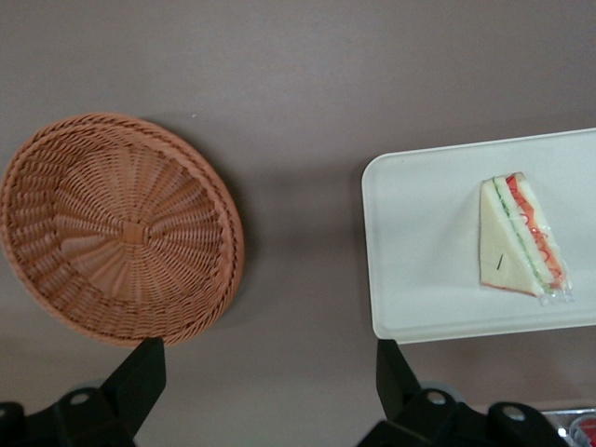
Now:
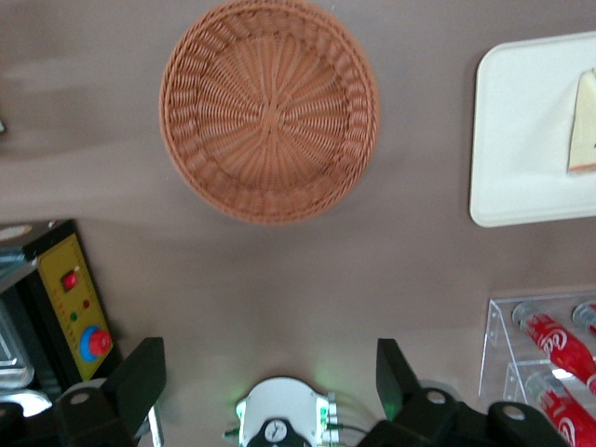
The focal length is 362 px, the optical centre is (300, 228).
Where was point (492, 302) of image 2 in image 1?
hidden
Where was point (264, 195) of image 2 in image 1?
[139, 312]
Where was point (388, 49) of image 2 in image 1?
[260, 158]
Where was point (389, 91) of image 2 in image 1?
[267, 201]
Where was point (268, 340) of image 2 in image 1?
out of view
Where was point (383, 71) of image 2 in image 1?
[257, 180]
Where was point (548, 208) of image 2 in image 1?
[464, 322]
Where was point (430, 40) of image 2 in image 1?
[306, 148]
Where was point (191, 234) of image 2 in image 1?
[67, 347]
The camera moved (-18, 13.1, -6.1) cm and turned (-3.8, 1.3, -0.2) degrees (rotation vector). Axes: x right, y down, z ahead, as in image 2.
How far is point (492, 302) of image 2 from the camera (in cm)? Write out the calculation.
Match in image 1: hidden, so can't triangulate
Estimated depth ≈ 64.2 cm
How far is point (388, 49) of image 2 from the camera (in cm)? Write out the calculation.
Match in image 1: (260, 158)
Lens distortion: small
With the camera's turn undone = (260, 158) rotated by (3.8, -1.3, 0.2) degrees = (251, 132)
Parallax in x = 251 - 388 = -137 px
Pixels from centre = 251 - 300 = -49 px
Depth = (focal length × move right - pixels from centre × move ahead) / parallax = (362 × (-18) - (-49) × (-6.1)) / (-137) = (-6516 - 298.9) / (-137) = -6814.9 / (-137) = 49.7 cm
